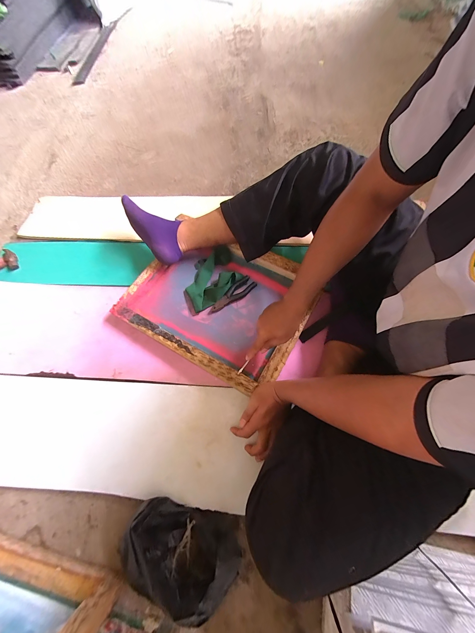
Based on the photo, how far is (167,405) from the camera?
561 millimetres

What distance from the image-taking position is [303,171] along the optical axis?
1.705 ft

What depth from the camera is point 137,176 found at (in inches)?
34.28

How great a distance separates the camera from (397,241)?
456 mm

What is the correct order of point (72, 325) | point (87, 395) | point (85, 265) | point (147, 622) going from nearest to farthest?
point (147, 622) → point (87, 395) → point (72, 325) → point (85, 265)

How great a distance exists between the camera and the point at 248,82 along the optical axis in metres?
1.04

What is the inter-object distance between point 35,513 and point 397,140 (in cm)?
90.7

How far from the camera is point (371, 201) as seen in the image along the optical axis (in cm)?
36.4

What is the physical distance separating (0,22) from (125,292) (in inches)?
58.00

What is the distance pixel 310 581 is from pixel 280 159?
1.08 meters

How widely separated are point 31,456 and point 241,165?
40.95 inches

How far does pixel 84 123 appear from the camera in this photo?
1004 millimetres

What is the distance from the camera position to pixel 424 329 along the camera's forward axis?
0.27 meters

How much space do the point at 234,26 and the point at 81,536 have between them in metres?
2.09

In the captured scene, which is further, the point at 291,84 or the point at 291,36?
the point at 291,36

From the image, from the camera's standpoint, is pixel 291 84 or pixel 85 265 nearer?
pixel 85 265

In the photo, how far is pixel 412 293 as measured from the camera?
31.8cm

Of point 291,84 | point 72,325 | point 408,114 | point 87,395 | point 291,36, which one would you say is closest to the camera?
point 408,114

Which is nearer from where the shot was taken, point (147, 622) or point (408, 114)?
point (408, 114)

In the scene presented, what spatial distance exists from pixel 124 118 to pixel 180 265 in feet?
2.71

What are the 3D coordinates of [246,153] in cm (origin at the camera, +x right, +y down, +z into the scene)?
(3.2, -60.8, 87.6)

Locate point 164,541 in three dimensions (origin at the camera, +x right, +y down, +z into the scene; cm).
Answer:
(-13.4, 41.5, 43.4)

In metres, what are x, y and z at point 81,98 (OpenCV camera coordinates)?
(-0.701, -0.981, 1.057)
